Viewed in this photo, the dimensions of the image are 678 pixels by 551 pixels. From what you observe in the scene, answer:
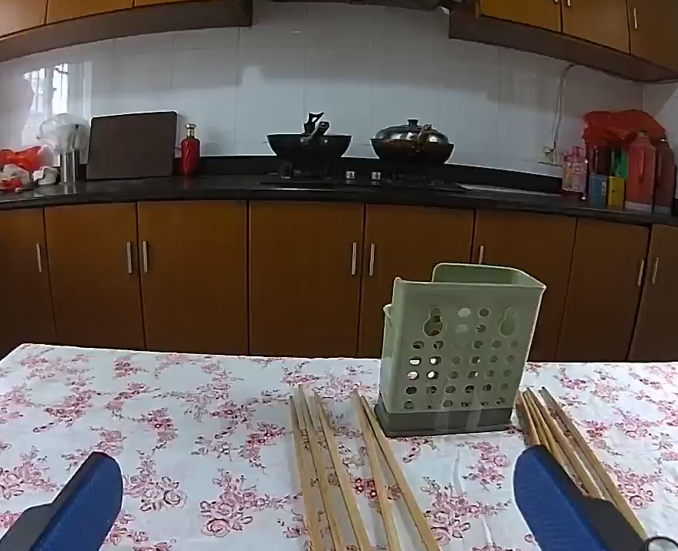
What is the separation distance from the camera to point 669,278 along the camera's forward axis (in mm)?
1674

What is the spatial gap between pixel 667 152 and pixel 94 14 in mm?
2531

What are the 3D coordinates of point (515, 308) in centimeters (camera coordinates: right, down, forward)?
(15.0, 2.6, 38.2)

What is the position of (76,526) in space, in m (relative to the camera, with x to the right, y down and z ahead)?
(-0.055, 0.052, 0.078)

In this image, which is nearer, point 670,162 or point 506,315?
point 506,315

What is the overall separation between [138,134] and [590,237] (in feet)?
6.280

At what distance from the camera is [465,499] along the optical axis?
1.035 feet

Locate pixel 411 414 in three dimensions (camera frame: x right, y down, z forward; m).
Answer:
(0.065, 0.122, 0.404)

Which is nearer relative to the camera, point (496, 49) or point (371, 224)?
point (371, 224)

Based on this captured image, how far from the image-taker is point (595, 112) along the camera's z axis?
2.033 meters

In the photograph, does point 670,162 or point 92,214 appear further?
point 670,162

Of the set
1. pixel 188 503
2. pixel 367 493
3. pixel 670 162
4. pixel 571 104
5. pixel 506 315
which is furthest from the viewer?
pixel 571 104

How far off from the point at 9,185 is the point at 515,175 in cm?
235.2

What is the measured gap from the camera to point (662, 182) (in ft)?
5.885

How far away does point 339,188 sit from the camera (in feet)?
5.025

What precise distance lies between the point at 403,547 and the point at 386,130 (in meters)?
1.668

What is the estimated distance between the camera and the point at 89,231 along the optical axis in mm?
1479

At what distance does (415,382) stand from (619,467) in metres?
0.210

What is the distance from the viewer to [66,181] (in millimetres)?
1876

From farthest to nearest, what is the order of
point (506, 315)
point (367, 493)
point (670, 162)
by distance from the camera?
point (670, 162) → point (506, 315) → point (367, 493)

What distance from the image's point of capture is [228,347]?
1621 mm

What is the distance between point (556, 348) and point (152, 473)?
1.722m

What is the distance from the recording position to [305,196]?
1.518 meters
